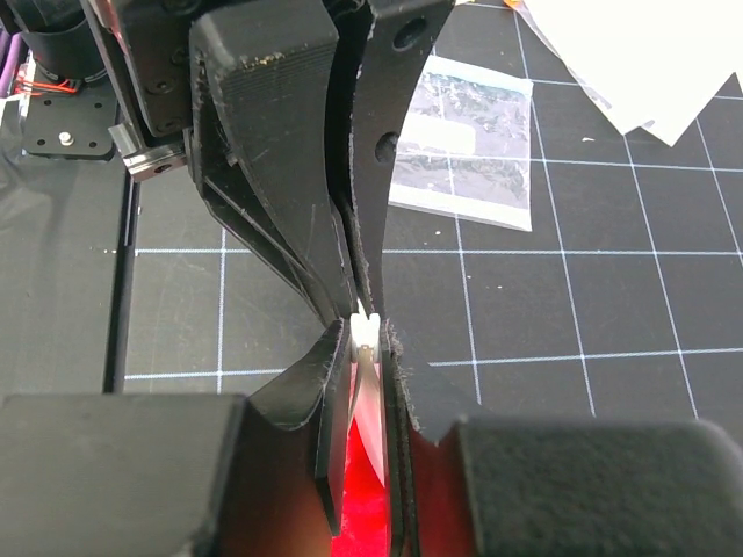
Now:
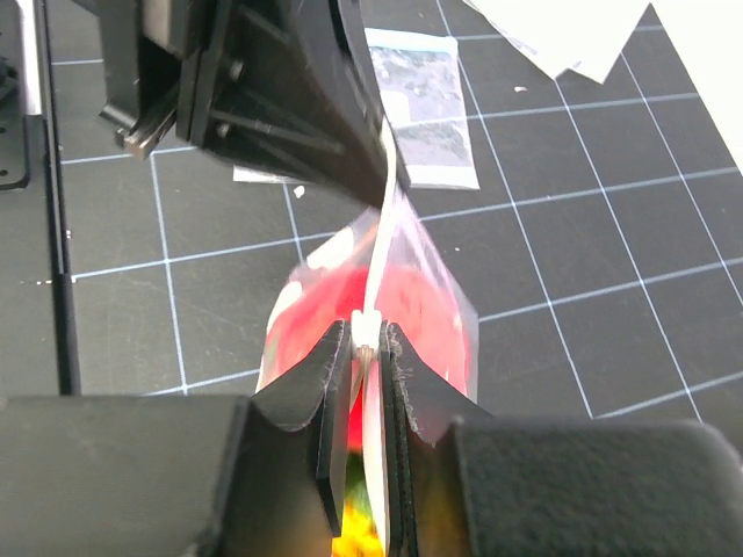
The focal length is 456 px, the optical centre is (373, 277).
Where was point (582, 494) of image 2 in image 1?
on the gripper
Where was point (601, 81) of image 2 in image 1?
[671, 144]
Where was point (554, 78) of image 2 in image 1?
[624, 134]
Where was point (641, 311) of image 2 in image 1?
[674, 381]
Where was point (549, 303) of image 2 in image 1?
[582, 356]
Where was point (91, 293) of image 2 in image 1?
[149, 268]
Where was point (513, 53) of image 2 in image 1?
[587, 104]
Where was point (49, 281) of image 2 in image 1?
[114, 251]
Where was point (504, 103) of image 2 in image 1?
[570, 152]
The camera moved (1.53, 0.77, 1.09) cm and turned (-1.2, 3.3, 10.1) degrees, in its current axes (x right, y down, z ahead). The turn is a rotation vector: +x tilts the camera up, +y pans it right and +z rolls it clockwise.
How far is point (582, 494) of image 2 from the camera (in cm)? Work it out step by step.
Match in image 1: it moves with the camera, so can't triangulate
Depth ≈ 3.4 cm
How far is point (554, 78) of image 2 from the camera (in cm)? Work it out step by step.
Match in image 1: (624, 134)
Lens distortion: small
Corrected for the turn = (624, 134) rotated by (1.2, -3.3, -10.1) degrees = (564, 89)
Parallax in y = 89 - 78 = 11 px
Pixels from centre = 89 - 277 = -188 px
Depth = (focal length * move down - pixels from centre * move ahead) / parallax = (456 * 0.77 - (-188) * 1.09) / 11 = (351.12 - (-204.92)) / 11 = 556.04 / 11 = 50.5 cm
